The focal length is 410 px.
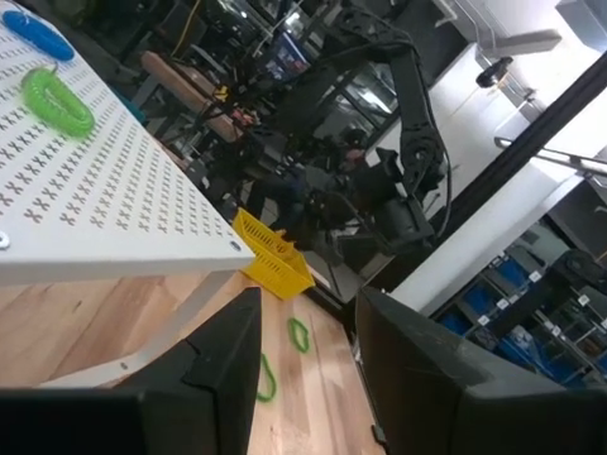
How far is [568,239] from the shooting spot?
5.002 meters

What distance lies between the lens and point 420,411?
7.1cm

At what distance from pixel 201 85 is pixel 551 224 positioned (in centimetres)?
460.5

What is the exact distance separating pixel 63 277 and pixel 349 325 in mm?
719

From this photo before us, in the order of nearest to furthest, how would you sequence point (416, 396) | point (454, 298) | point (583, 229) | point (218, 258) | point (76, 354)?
point (416, 396) → point (218, 258) → point (76, 354) → point (583, 229) → point (454, 298)

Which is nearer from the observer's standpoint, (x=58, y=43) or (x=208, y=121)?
(x=58, y=43)

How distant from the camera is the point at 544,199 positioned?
4.477 m

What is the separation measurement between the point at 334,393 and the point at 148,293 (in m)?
0.295

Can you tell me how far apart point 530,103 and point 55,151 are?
202.46 inches

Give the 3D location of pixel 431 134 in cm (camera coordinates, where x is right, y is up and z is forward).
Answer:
(17.5, 12.7, 57.5)

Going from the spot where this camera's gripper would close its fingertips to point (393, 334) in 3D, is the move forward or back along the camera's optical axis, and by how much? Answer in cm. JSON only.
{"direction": "back", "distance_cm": 2.9}

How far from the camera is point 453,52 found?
4.437 metres

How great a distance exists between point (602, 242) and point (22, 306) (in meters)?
5.987

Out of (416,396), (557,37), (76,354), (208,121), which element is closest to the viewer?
(416,396)

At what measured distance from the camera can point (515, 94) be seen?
14.751 ft

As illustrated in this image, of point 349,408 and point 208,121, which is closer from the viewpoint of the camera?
point 349,408

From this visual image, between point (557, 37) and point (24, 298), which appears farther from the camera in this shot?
point (557, 37)

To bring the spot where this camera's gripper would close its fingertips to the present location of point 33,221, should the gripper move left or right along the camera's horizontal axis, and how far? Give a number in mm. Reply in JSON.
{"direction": "left", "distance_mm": 105}

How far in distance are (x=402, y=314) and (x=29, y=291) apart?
0.317 metres

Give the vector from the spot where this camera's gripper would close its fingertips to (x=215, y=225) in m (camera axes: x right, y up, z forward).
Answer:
(-0.066, 0.021, 0.183)

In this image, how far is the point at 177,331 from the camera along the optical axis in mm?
326

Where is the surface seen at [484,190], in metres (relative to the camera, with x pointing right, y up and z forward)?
(0.320, 0.066, 0.747)

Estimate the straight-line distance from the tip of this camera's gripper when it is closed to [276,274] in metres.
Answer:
0.549

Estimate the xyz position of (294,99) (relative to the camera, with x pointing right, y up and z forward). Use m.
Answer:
(-0.017, 0.213, 0.683)

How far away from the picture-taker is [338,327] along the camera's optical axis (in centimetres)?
78.6

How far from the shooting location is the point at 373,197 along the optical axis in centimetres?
60.6

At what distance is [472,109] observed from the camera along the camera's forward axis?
4.646 metres
